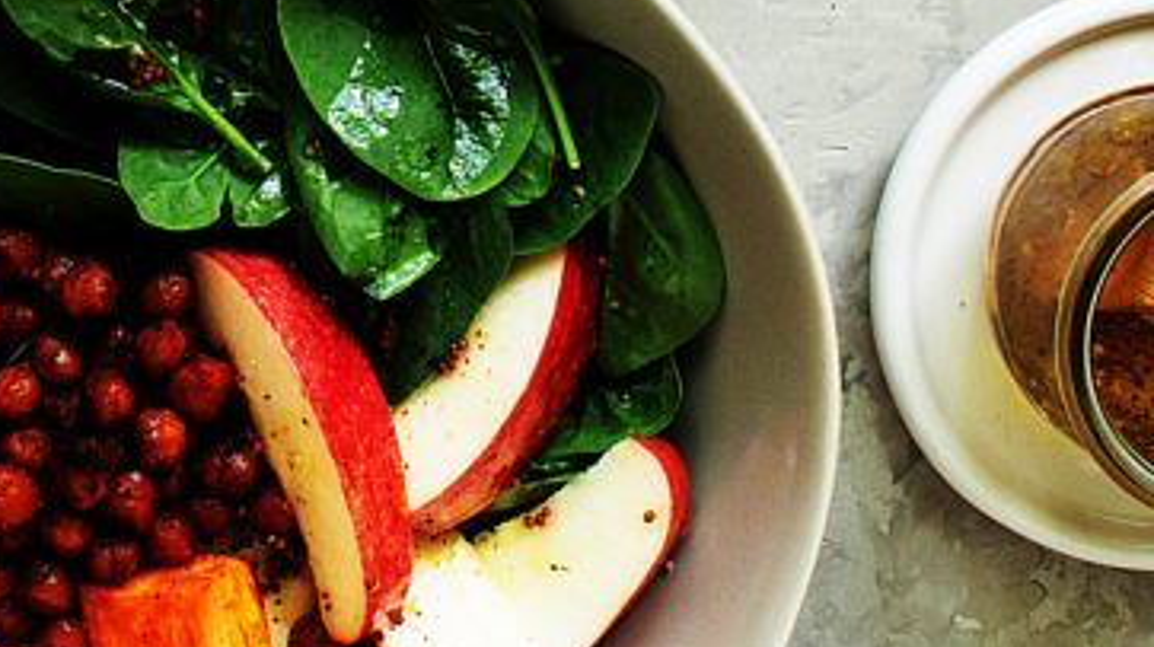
Input: How far away does the green leafy vegetable at pixel (406, 65) sit from the point where this was shot?
Output: 55.6 centimeters
